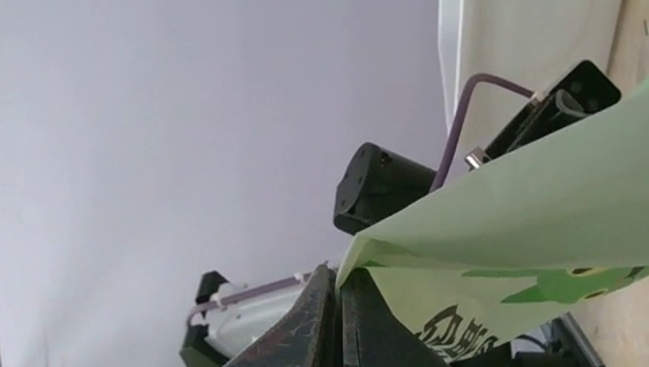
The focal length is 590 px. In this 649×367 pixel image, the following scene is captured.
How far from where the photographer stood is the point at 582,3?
0.494 meters

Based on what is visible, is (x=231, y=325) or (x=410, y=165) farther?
(x=231, y=325)

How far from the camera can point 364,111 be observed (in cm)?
91.0

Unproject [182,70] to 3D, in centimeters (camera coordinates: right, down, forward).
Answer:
(-22.2, -17.7, 93.9)

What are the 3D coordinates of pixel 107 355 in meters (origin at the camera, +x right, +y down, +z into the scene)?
(-0.384, 0.306, 1.053)

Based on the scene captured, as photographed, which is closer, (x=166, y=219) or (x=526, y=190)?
(x=526, y=190)

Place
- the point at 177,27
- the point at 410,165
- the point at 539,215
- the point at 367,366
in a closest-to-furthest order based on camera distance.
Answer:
1. the point at 367,366
2. the point at 539,215
3. the point at 410,165
4. the point at 177,27

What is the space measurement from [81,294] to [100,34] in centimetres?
44.5

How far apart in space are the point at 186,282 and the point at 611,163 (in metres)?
0.924

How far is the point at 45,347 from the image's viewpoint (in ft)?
3.503

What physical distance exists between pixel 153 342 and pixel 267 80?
19.68 inches

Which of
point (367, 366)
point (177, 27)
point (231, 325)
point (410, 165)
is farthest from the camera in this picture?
point (177, 27)

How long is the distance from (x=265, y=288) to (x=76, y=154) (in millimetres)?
577

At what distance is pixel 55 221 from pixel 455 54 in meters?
0.720

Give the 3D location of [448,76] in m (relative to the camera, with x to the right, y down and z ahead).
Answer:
(0.153, -0.131, 0.712)

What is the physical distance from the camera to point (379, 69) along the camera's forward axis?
2.936 ft

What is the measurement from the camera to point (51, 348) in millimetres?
1067

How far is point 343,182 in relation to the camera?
1.505ft

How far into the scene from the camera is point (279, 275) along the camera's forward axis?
3.200 feet

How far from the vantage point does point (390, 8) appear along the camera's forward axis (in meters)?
0.877

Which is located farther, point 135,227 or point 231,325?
point 135,227

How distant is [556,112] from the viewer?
14.30 inches

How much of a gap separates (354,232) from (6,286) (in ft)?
2.795
